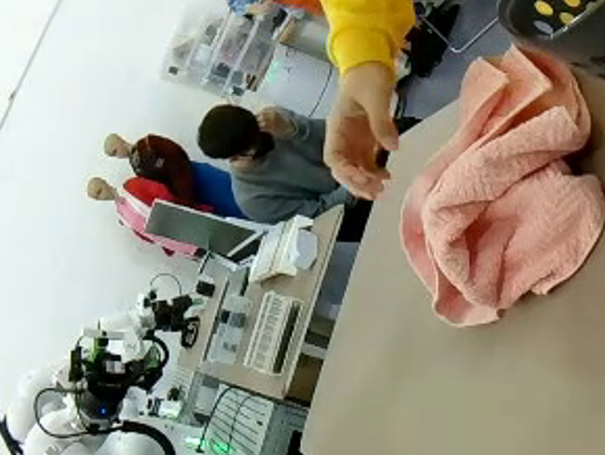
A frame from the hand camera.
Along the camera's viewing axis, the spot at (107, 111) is 477.7 cm out.
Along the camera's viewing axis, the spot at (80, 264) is 463.4 cm out.
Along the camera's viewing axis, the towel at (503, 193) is 74.2 cm out.
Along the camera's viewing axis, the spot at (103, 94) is 477.4 cm out.
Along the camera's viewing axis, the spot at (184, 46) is 498.1 cm out.
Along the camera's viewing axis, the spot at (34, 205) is 456.2 cm out.
